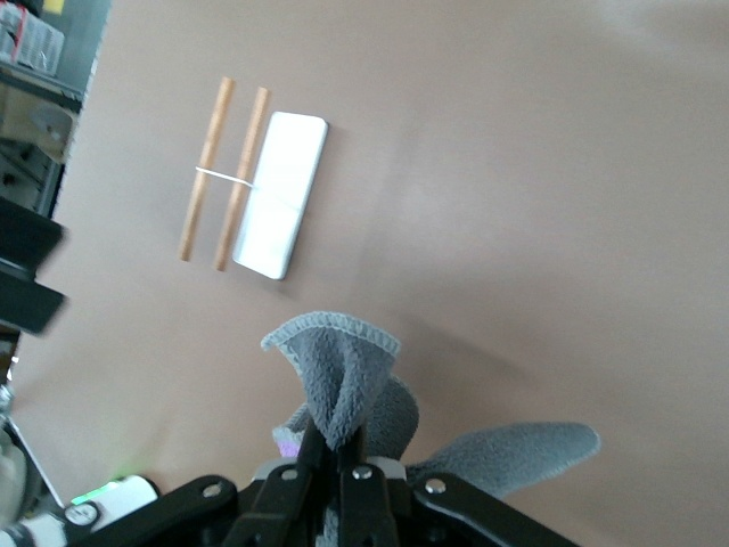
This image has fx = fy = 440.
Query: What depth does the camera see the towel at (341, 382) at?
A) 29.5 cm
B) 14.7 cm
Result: B)
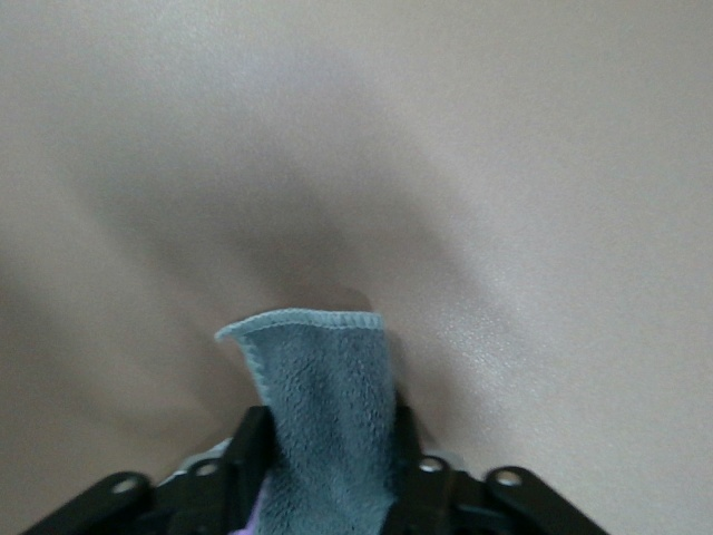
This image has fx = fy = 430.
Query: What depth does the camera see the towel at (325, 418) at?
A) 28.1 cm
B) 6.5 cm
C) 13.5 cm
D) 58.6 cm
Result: C)
